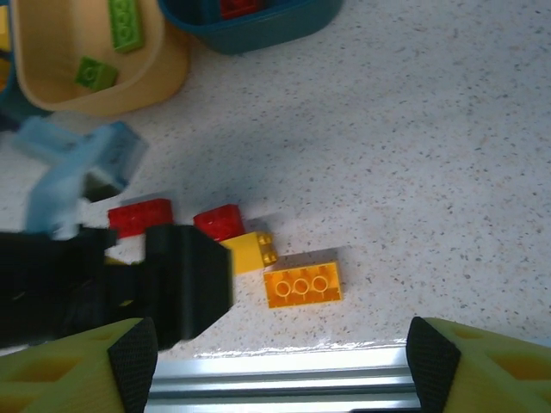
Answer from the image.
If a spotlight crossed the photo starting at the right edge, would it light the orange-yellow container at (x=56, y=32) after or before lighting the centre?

After.

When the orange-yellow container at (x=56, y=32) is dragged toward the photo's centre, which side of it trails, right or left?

Left.

